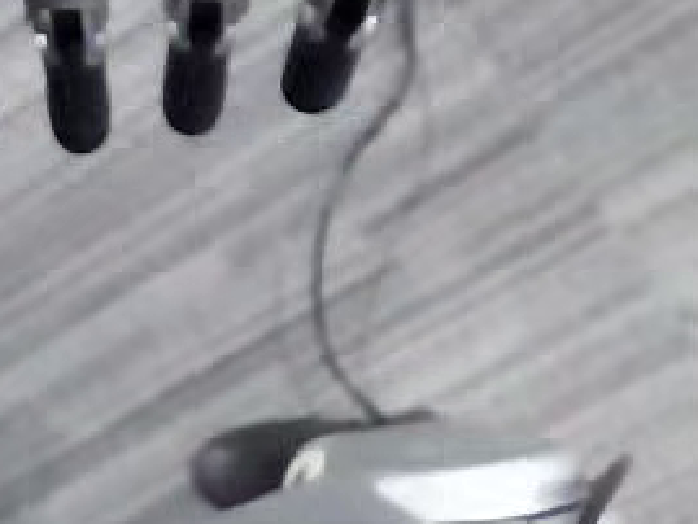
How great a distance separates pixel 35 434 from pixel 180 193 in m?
0.221

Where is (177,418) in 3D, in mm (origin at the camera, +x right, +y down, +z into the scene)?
(-126, 117, 568)

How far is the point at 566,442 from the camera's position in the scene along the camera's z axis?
0.553 m

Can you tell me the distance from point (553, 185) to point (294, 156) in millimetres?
178

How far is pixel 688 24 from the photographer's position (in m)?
0.580

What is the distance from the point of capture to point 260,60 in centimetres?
59.8

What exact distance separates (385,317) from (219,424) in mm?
143

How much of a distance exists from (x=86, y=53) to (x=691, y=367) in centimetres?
50.5

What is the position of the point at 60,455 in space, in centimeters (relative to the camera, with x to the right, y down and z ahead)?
(-21.9, 14.9, 56.9)

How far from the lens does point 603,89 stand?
57.8 cm

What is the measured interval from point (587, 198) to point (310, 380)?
0.223 meters

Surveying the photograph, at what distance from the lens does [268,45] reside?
0.600m

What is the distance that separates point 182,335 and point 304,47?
1.439ft

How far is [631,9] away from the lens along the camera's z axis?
584 mm

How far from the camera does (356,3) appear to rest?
5.72 inches

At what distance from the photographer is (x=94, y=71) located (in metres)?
0.141

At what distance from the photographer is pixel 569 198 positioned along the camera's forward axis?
571mm

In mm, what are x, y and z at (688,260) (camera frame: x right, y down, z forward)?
(212, -1, 562)
